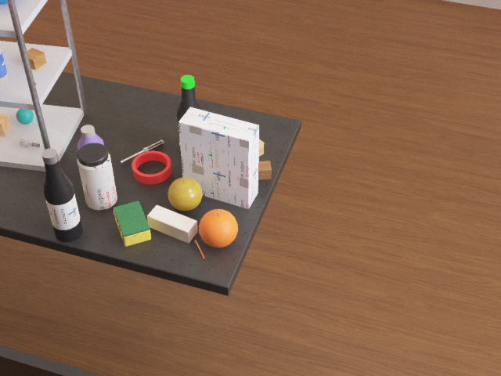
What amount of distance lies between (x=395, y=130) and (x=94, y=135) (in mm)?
1838

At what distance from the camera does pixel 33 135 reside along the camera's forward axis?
71.11 inches

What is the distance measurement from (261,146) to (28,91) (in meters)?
0.555

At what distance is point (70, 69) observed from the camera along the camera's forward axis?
11.480 ft

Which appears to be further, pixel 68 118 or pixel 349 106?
pixel 349 106

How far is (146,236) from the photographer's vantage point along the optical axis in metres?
1.568

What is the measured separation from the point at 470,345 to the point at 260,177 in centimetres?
111.0

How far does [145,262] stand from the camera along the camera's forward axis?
5.034 feet

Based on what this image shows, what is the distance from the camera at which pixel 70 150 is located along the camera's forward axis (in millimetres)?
1793

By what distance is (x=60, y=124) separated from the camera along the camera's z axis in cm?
183.8

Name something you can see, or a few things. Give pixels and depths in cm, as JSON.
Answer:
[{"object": "cube", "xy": [264, 170], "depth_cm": 169.8}, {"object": "bottle", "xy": [60, 200], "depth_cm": 148.5}]

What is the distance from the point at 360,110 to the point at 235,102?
570mm

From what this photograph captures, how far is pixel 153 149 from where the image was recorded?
70.41 inches

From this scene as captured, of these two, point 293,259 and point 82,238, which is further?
point 293,259

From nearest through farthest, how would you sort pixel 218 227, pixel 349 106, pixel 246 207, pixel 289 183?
pixel 218 227
pixel 246 207
pixel 289 183
pixel 349 106

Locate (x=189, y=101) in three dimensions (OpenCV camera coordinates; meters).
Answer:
(-0.137, -0.196, 1.640)

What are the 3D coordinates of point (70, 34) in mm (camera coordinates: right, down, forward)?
(-427, -366, 1724)

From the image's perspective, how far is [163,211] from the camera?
158.9cm
